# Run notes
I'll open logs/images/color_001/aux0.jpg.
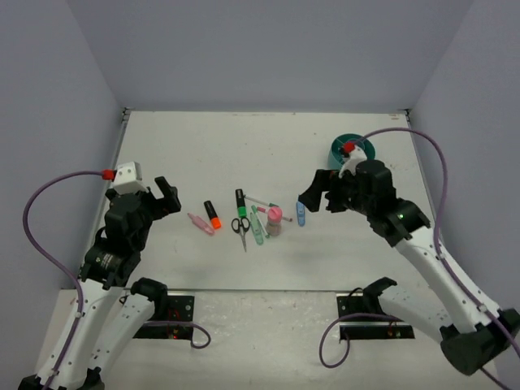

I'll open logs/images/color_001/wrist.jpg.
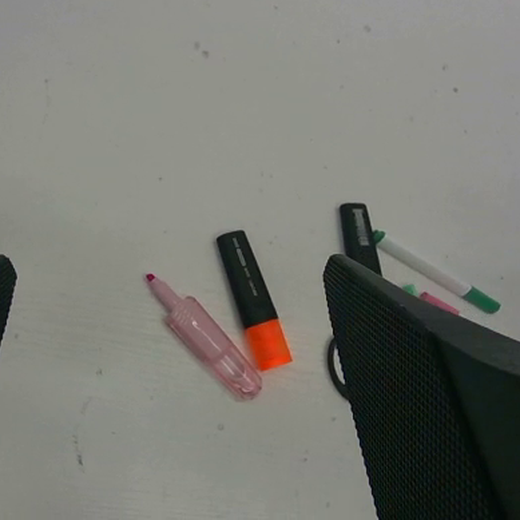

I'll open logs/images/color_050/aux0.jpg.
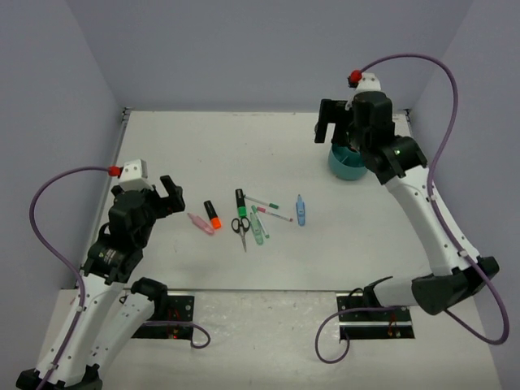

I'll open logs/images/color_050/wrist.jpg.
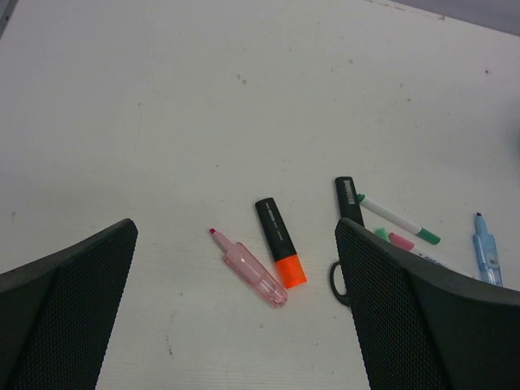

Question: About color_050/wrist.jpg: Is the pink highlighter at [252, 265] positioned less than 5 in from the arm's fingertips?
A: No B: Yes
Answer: A

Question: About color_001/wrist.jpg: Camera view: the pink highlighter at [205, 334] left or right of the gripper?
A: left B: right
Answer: B

